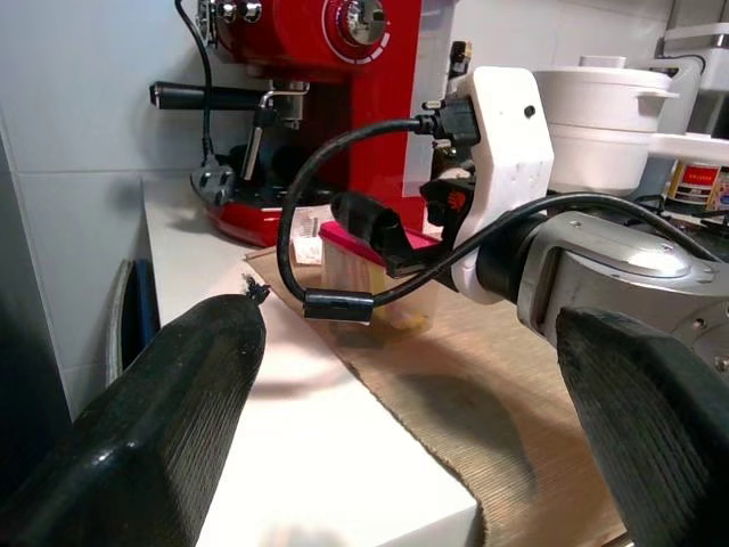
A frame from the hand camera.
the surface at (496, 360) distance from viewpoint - 290 mm
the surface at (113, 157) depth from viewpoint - 565 mm
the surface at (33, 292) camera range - 523 mm
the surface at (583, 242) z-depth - 185 mm
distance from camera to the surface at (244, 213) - 467 mm
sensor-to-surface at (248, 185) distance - 534 mm
